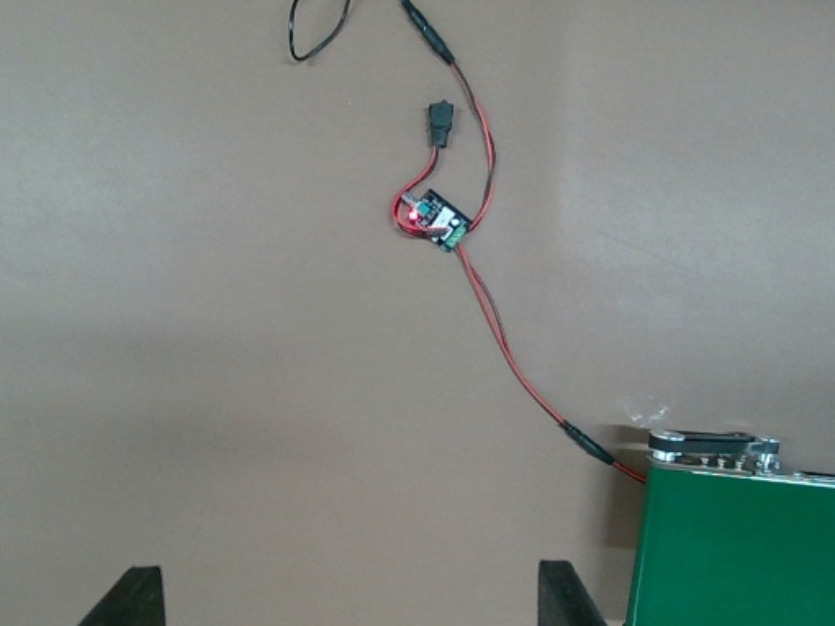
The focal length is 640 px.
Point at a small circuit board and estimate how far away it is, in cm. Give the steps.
Position in the image: (434, 215)
Edges: (414, 200), (460, 238)
Apparent span = √((460 - 414)² + (238 - 200)²) = 60 px
True span ≈ 5.2 cm
Depth = focal length · true span / apparent span = 640 · 5.2 / 60 = 55.5 cm
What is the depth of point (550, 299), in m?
0.575
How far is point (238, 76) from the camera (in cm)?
55.9
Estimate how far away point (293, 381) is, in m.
0.587
